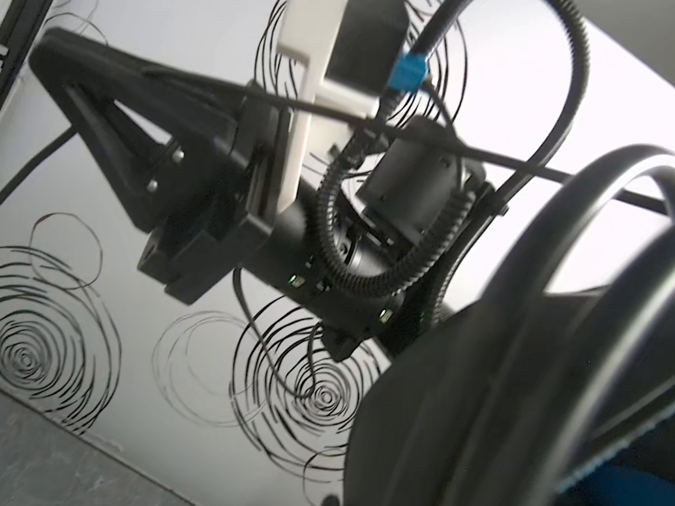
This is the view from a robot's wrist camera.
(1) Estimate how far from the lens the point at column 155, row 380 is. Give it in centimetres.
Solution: Around 74.6 centimetres.
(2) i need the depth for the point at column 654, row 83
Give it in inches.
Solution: The point at column 654, row 83 sits about 26.0 inches away.
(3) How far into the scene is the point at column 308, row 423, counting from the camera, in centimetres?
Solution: Around 74.5 centimetres.
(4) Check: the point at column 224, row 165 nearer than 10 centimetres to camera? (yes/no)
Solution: No
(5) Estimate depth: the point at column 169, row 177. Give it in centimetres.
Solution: The point at column 169, row 177 sits about 19.8 centimetres away.
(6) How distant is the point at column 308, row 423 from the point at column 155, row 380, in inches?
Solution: approx 10.5 inches
